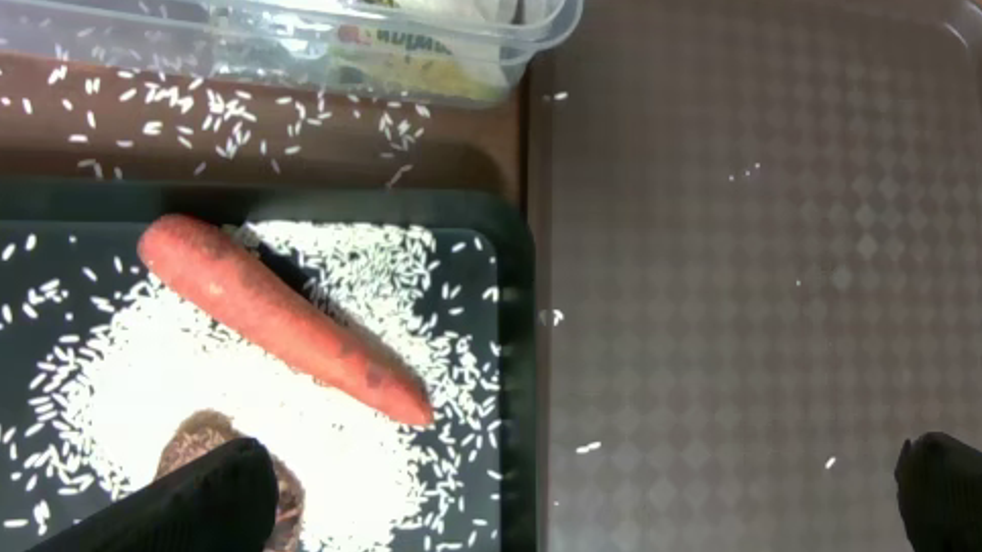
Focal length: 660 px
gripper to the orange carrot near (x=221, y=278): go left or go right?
left
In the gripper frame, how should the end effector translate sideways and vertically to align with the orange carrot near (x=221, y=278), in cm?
left 14.2, then down 5.4
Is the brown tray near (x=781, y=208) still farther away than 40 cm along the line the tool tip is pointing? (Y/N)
N.
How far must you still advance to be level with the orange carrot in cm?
15.0
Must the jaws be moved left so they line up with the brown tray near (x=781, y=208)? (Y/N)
N.
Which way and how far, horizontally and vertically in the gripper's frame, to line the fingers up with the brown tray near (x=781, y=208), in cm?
right 10.3, then down 7.1
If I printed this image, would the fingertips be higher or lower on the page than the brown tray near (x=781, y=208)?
Lower.
